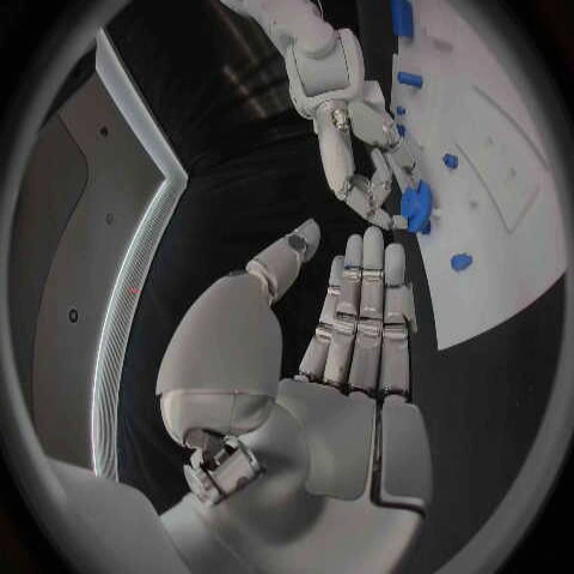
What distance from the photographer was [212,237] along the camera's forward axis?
1.034 m

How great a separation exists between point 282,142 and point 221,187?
60.4 centimetres

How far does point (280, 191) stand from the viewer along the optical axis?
0.988 m

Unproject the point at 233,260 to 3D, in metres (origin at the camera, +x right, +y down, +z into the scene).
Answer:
(-0.319, -0.125, 0.903)

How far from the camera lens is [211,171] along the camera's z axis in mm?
1406

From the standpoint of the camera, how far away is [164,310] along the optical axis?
967 mm

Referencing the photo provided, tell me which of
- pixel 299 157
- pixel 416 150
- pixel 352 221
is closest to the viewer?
pixel 416 150

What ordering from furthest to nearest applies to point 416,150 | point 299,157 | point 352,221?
point 299,157, point 352,221, point 416,150

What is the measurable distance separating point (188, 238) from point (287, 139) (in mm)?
1044

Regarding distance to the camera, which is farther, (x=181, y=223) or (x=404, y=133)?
(x=181, y=223)

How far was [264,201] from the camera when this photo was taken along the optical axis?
99.7 cm

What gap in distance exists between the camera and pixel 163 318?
94.4cm

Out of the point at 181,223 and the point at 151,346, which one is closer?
the point at 151,346

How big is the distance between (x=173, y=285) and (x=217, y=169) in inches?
40.02

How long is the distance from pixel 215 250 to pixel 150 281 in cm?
80.8

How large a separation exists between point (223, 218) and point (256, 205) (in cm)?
26.8

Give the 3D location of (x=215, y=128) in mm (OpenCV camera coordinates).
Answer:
(-632, -1098, 1065)

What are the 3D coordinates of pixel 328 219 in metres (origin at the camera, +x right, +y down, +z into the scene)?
(0.208, -0.286, 0.816)

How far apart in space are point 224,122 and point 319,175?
909 millimetres

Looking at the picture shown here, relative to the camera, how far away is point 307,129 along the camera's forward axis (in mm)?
1058

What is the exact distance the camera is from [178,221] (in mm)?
1282

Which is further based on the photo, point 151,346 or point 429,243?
point 151,346

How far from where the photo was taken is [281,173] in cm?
105.2
